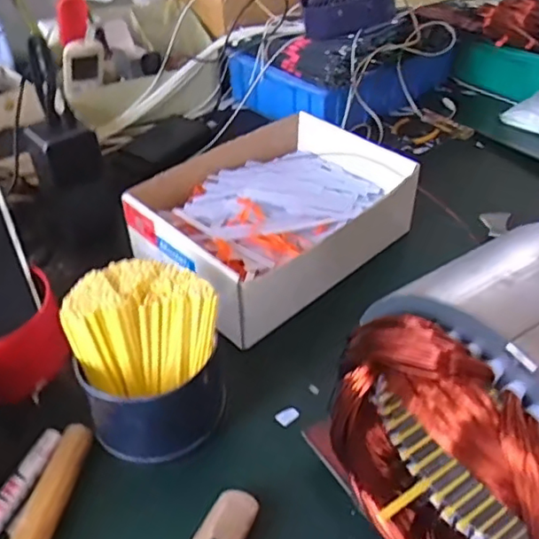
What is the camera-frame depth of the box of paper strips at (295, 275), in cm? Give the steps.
Edges: (219, 309), (419, 164)
Physical size across the view ≈ 24.6 cm
Apparent size = √((419 − 219)² + (309 − 164)²) = 247 px
Focal length ≈ 580 px
Depth = focal length × physical size ÷ apparent size = 580 × 24.6 ÷ 247 = 57.8 cm
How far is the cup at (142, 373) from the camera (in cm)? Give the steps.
Edges: (141, 258), (141, 463)
Physical size across the view ≈ 14.7 cm
Apparent size = 463 − 258 = 205 px
Depth = focal length × physical size ÷ apparent size = 580 × 14.7 ÷ 205 = 41.6 cm
